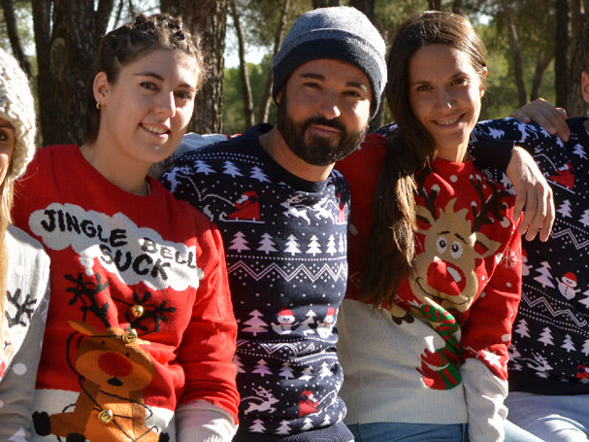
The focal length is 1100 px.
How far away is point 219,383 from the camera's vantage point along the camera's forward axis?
3.07 metres

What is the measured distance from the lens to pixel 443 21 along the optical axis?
3.63 m

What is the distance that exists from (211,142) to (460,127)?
0.81 m

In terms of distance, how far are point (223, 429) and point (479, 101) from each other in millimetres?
1399

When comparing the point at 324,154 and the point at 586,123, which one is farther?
the point at 586,123

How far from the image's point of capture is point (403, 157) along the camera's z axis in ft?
11.8

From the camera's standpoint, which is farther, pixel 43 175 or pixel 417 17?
pixel 417 17

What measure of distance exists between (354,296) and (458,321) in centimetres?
36

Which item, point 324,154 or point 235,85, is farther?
point 235,85

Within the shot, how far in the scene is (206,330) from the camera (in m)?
3.08

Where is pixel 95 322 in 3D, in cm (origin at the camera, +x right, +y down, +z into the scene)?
(-53, 27, 291)

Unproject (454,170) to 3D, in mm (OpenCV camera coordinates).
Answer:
(530, -168, 3735)

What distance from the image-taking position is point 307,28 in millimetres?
3444

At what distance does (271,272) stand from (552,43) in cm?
2022

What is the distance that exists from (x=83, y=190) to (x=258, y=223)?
0.57 meters

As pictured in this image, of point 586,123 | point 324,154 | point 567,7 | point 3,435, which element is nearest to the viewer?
point 3,435

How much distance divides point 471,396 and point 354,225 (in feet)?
2.17

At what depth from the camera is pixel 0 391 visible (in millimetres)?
2817

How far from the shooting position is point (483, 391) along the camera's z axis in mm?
3585

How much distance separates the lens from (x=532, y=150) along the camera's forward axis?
4005mm

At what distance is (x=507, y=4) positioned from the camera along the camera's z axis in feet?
73.2

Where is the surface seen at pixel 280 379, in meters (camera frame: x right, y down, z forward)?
(-0.04, 0.47, 3.26)

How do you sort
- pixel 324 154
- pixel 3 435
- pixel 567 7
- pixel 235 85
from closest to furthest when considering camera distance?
pixel 3 435
pixel 324 154
pixel 567 7
pixel 235 85
